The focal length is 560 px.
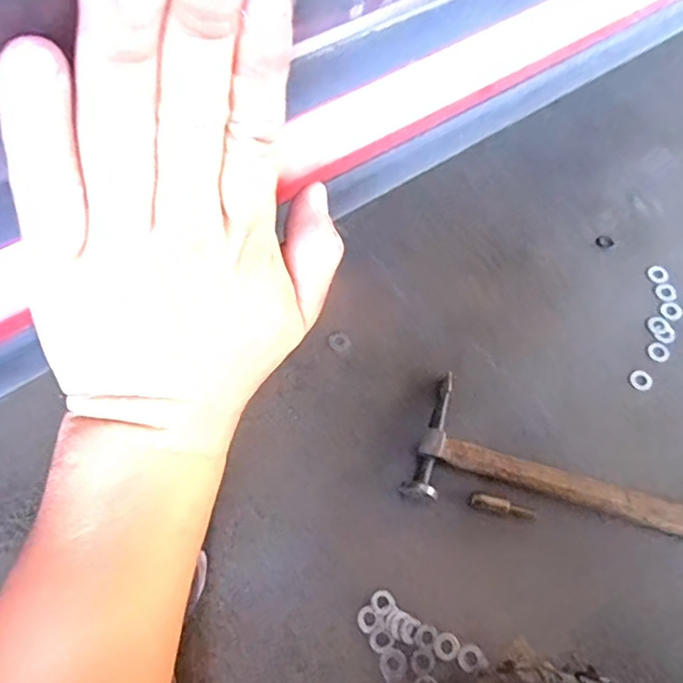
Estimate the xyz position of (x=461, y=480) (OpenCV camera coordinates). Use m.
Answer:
(0.127, 0.146, 0.591)

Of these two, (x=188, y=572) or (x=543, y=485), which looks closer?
(x=188, y=572)

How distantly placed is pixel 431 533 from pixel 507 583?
0.280ft

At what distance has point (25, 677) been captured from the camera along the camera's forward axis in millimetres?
176

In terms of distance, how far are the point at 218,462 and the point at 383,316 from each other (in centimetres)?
47.4

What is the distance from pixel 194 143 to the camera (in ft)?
0.577

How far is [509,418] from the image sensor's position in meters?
0.621

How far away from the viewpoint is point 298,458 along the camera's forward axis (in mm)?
613

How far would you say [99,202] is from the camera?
6.86 inches

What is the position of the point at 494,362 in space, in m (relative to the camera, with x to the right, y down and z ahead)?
(0.177, 0.024, 0.650)

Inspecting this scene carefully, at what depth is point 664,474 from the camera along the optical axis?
0.591m

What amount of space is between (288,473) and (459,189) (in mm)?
433

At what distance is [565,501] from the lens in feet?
1.866

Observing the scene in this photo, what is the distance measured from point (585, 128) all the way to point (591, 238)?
182 millimetres

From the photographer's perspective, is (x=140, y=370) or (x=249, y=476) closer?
(x=140, y=370)

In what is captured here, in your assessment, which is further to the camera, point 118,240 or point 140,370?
point 140,370

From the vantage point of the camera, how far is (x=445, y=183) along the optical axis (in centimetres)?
75.8

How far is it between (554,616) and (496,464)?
0.150 meters

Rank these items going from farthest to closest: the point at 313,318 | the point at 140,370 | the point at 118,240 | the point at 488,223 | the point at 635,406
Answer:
1. the point at 488,223
2. the point at 635,406
3. the point at 313,318
4. the point at 140,370
5. the point at 118,240

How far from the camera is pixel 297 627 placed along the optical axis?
0.547 m

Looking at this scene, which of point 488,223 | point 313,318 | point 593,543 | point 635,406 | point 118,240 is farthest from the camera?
point 488,223

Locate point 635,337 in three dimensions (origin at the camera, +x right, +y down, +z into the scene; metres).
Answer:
(0.342, -0.005, 0.650)

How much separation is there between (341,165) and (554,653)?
0.500 meters
